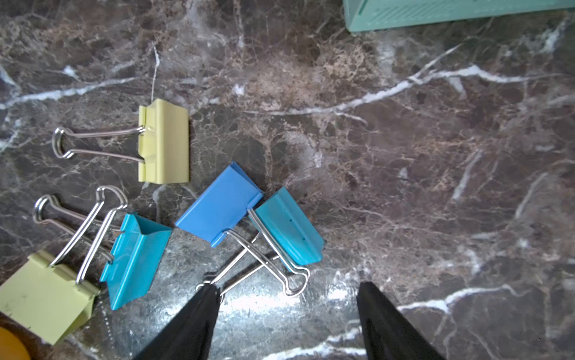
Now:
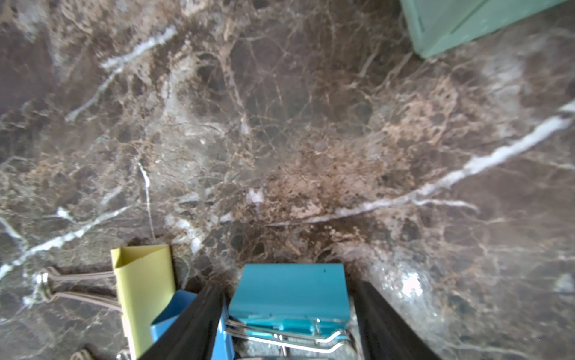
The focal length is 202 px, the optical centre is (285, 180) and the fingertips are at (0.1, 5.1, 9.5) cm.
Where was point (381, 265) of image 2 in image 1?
[311, 150]
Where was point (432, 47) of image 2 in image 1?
[352, 24]
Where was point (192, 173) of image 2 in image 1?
[196, 64]
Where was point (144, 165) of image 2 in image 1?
[158, 49]
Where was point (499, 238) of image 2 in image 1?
[375, 142]
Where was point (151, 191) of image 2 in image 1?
[159, 70]
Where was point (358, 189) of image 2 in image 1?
[305, 98]
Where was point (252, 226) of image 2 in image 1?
[232, 110]
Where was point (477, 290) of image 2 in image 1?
[361, 172]
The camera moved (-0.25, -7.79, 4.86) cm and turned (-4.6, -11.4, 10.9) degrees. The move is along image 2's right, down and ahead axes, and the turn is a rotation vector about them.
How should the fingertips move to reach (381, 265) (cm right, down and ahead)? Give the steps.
Match in image 1: (311, 150)
Lens distortion: small
With the camera's turn undone = (311, 150) rotated by (4.6, 11.4, -10.9) degrees = (346, 123)
Shift in y = 123 - 265 = -142 px
Pixels from centre = 123 - 180 = -57 px
Depth = (focal length * move down - pixels from centre * move ahead) / shift = (202 * (-7.79) - (-57) * 4.86) / (-142) = (-1573.58 - (-277.02)) / (-142) = -1296.56 / (-142) = 9.1 cm
Right of the camera ≈ 4.3 cm
Down from the camera ≈ 3.6 cm
Offset = (right, down, depth) - fingertips = (4.3, 3.6, 9.1) - (0.1, 5.1, 9.5) = (4.2, -1.5, -0.4) cm
If I closed now, would that point be between the fingertips? maybe
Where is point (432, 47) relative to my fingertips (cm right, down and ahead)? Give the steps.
Match in image 1: (352, 24)
Lens distortion: small, but non-square pixels can throw off triangulation
Depth by eye ≈ 7.5 cm
Right of the camera ≈ 5.5 cm
Down from the camera ≈ -4.6 cm
Offset = (right, down, depth) - fingertips = (5.5, -4.6, 7.5) - (0.1, 5.1, 9.5) = (5.4, -9.7, -2.0) cm
If I closed now, would that point be between the fingertips? no
